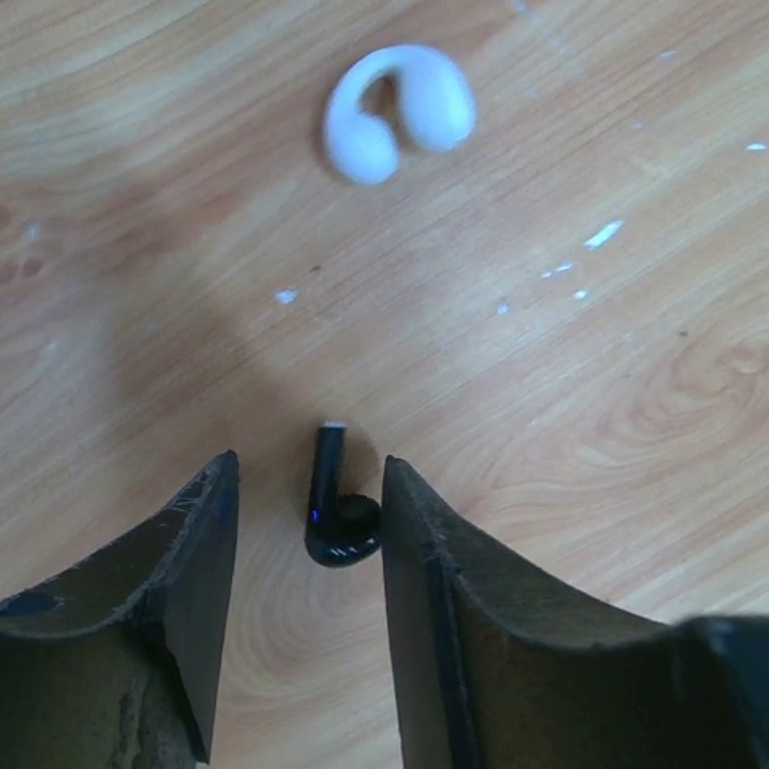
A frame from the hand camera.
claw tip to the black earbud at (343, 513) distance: 1.4 cm.
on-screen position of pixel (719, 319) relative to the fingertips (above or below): Above.
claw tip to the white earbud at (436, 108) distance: 7.7 cm.
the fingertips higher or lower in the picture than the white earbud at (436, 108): Lower.
